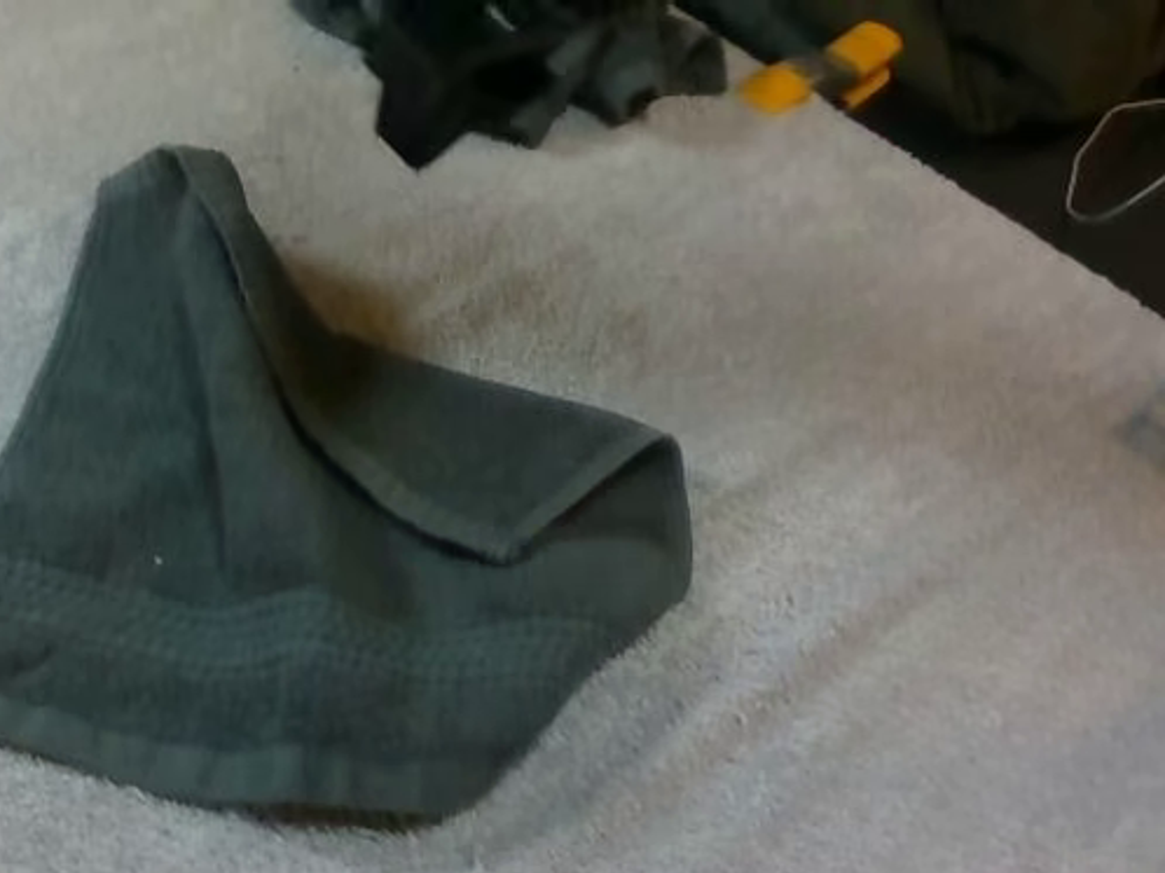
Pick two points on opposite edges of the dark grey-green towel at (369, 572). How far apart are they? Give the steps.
Actual span ≈ 21.9 cm
Endpoints: (22, 414), (589, 673)
Span in the image = sqrt((589 - 22)^2 + (673 - 414)^2) = 623 px
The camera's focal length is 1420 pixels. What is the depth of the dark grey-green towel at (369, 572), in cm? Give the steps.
Distance = focal length * actual span / span in the image = 1420 * 21.9 / 623 = 49.9 cm
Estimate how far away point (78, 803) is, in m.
0.421
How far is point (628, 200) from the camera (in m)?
0.635
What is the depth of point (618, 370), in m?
0.564
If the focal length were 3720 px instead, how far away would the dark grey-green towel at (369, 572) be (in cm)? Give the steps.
Distance = focal length * actual span / span in the image = 3720 * 21.9 / 623 = 130.8 cm
